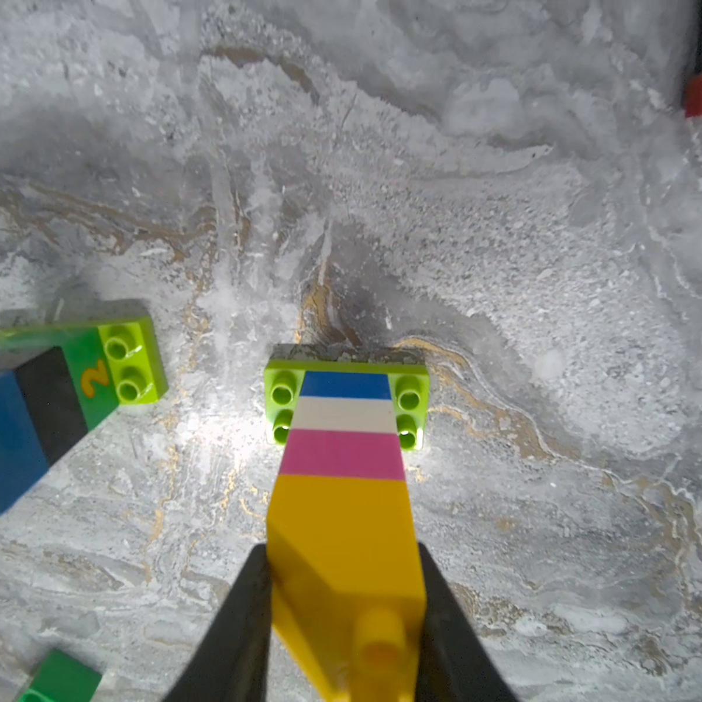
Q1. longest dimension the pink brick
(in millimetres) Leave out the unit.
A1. 31

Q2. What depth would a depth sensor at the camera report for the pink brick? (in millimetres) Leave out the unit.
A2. 104

